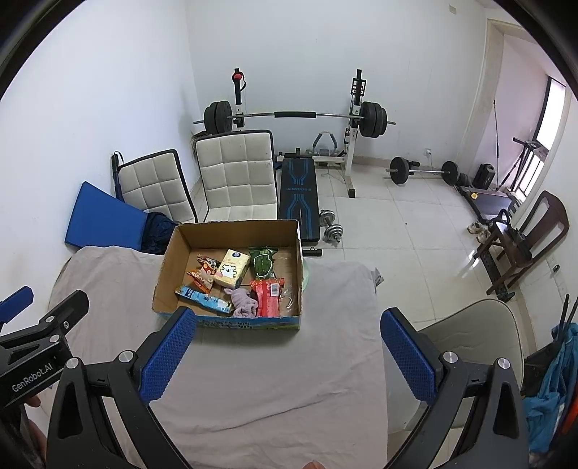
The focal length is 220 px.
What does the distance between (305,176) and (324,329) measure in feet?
4.930

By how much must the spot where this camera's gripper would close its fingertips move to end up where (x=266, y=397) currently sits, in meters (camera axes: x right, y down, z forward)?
(-0.048, 0.298, 0.274)

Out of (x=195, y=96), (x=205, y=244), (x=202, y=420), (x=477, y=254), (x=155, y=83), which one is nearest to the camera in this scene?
(x=202, y=420)

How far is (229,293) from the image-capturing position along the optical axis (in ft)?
1.761

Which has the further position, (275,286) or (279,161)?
(279,161)

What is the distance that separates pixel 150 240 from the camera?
100.2cm

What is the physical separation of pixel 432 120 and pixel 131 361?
106.09 inches

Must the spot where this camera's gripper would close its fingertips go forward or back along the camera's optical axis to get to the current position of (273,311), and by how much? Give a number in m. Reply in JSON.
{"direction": "forward", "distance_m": 0.368}

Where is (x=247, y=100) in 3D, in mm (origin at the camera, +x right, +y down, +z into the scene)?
(-378, -1347, 1749)

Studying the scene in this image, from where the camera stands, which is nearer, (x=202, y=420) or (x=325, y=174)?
(x=202, y=420)

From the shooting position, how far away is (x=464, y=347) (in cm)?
47.3

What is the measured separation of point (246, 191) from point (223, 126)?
845 mm

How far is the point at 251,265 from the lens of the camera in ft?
2.021

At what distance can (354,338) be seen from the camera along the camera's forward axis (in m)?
0.486

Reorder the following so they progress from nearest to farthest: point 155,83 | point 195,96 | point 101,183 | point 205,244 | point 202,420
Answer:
point 202,420 → point 205,244 → point 101,183 → point 155,83 → point 195,96

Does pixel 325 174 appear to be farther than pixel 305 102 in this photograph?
Yes

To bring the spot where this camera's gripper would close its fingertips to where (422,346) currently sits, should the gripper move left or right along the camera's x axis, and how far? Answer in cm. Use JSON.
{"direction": "right", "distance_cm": 5.5}

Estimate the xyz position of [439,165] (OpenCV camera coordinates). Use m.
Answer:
(1.850, -0.975, 2.149)

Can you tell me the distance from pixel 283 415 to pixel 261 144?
1067 mm

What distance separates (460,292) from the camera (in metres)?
1.299

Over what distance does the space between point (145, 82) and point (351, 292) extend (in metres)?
1.664

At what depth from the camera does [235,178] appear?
44.28 inches

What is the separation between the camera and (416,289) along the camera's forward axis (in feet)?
4.413

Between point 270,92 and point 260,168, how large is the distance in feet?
3.830

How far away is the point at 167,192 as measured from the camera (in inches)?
41.35

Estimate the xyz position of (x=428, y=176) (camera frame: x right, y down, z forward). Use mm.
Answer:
(1704, -829, 2228)

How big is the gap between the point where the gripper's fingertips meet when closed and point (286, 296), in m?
0.436
